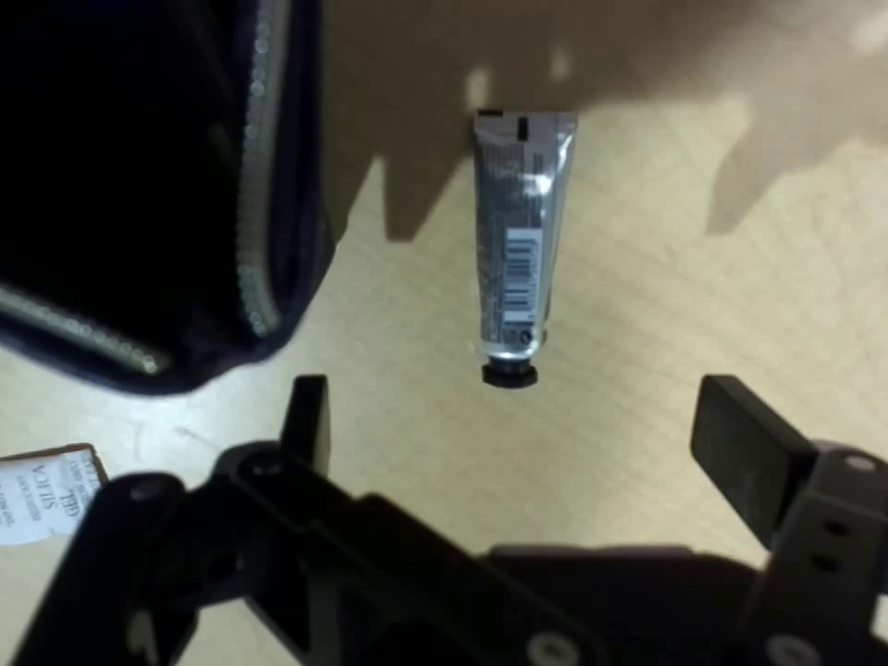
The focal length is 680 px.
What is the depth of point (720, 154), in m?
0.200
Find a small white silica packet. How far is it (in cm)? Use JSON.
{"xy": [29, 495], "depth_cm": 23.5}
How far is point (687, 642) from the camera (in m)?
0.081
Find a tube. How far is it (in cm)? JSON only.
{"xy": [518, 240], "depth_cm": 19.7}
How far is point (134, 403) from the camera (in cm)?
22.6
